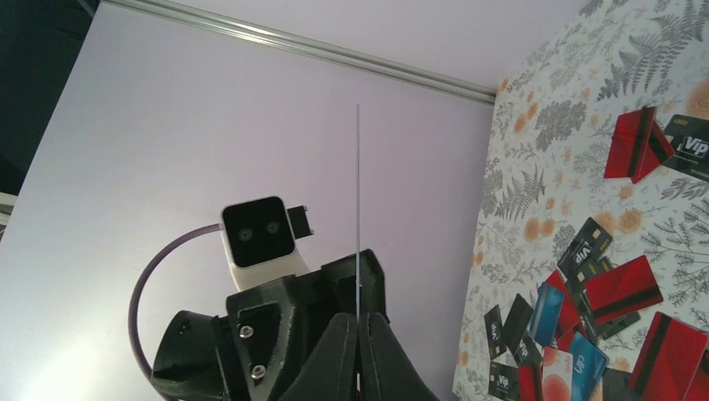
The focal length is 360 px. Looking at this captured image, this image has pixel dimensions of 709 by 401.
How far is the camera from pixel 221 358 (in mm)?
204

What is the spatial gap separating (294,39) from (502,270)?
2.207 feet

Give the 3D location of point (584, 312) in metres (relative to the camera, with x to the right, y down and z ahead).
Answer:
(0.287, 0.136, 0.446)

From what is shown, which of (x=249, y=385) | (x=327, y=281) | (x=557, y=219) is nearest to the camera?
(x=249, y=385)

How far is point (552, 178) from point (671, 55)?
216mm

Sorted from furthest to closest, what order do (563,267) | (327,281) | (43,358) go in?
(43,358) > (563,267) > (327,281)

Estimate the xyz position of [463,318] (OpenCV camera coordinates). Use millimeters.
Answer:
(228, 244, 760)

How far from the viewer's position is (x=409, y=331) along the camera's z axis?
0.783 m

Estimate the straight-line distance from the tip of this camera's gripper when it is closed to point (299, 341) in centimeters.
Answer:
6.4

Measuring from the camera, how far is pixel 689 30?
398 mm

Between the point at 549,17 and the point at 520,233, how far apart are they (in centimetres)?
38.6

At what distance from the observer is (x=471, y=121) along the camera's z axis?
88.2cm

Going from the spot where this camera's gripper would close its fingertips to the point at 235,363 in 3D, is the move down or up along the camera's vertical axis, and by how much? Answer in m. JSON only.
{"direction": "down", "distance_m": 0.057}

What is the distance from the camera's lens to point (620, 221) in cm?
42.8

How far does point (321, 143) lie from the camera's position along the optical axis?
32.23 inches

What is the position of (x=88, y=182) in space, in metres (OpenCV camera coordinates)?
(-0.556, -0.044, 0.737)

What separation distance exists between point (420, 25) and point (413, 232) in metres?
0.435

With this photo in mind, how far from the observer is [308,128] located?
0.819m

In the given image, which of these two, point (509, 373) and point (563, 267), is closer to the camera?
point (563, 267)

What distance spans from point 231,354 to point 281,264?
0.060 metres

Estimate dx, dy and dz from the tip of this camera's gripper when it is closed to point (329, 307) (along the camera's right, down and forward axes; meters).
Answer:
(-0.018, 0.029, 0.121)

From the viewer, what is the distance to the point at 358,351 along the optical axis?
7.7 centimetres

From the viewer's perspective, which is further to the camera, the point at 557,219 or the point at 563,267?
the point at 557,219

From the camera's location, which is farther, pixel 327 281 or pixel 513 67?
pixel 513 67

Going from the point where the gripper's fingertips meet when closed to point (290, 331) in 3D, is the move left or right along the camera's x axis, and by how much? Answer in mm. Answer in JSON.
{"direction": "left", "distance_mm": 29}

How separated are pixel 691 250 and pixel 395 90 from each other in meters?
0.652

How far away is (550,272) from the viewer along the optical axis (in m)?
0.530
